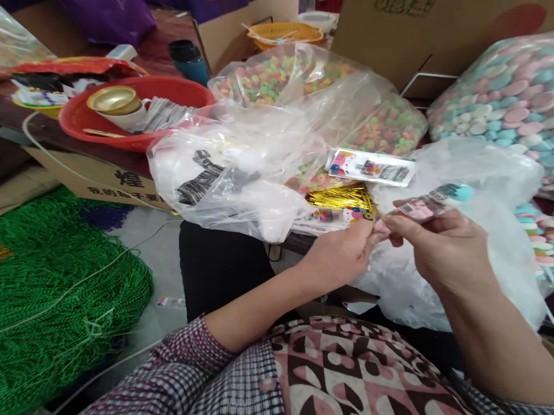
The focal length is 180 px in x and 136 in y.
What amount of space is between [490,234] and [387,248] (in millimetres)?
128

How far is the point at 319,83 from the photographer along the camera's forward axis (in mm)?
449

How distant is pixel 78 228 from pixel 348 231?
53.13 inches

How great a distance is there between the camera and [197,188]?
30.3 cm

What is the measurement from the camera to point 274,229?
0.288 meters

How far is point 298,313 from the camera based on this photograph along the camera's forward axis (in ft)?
1.259

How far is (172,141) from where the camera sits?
0.265m

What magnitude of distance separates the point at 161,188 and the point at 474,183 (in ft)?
1.513

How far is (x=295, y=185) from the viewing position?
34.1 cm

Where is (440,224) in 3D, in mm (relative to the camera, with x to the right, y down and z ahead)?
(170, 23, 179)

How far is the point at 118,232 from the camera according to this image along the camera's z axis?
3.375ft

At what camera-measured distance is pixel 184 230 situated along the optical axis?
0.967 feet

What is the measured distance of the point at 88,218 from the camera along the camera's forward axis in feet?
3.264

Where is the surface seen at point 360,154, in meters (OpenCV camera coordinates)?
(0.150, -0.125, 0.316)

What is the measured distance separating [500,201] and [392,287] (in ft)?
0.705

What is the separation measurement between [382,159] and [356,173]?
0.180ft

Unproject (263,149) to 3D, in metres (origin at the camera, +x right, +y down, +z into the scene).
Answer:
(-0.023, -0.136, 0.321)
